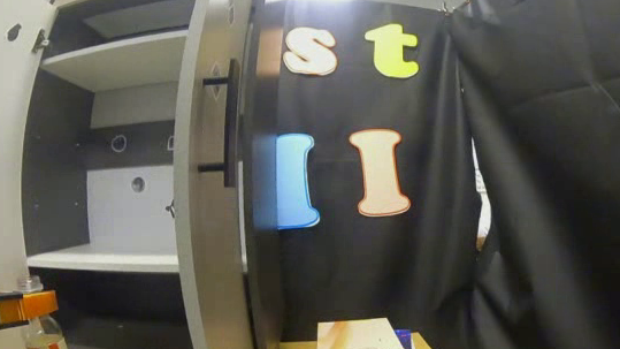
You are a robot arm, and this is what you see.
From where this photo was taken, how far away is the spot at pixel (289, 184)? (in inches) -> 41.3 in
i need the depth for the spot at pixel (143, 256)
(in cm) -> 67.2 cm
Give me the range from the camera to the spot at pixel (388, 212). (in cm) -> 114.0 cm
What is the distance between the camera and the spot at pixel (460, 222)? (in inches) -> 44.6 in
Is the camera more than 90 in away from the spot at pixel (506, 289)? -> no
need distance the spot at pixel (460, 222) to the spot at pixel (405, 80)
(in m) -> 0.622 m
